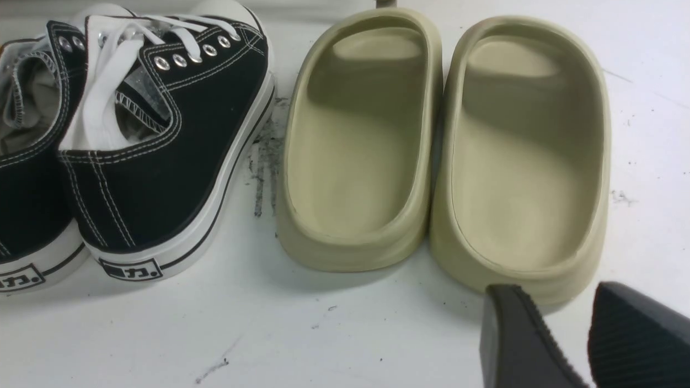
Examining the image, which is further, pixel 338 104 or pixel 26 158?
pixel 338 104

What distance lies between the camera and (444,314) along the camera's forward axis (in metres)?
0.299

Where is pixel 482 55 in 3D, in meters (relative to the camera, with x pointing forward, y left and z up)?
(0.355, -0.097, 0.098)

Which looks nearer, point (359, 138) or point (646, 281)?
point (646, 281)

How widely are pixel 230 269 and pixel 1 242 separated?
0.130m

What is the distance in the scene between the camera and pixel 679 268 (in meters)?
0.289

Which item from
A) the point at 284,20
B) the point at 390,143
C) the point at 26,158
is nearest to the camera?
the point at 26,158

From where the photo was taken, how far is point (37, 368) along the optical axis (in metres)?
0.302

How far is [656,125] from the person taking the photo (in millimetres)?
370

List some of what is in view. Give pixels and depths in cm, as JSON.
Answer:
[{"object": "beige slides", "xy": [449, 145], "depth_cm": 30.7}]

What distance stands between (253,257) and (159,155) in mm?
93

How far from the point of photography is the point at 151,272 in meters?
0.320

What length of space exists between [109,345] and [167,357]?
40mm

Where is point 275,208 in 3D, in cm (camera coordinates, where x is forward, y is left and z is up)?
(35.7, 5.0, -1.0)

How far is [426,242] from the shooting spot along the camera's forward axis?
324mm

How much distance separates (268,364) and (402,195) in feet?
0.425

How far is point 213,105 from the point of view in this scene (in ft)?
1.094

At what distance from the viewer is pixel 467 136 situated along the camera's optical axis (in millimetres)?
338
